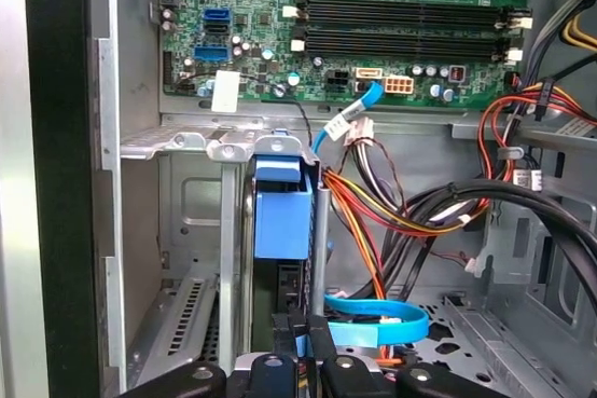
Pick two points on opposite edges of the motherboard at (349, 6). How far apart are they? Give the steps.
Real span ~ 24.2 cm
Edges: (160, 6), (525, 6)
Apparent span = 525 - 160 = 365 px
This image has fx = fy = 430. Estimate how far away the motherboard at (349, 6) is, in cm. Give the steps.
Distance from the camera = focal length * real span / apparent span = 430 * 24.2 / 365 = 28.5 cm
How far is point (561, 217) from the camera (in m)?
0.216
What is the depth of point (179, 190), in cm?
31.7
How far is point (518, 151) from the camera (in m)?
0.267
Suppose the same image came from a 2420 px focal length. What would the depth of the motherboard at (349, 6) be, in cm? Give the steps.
Distance from the camera = focal length * real span / apparent span = 2420 * 24.2 / 365 = 160.4 cm
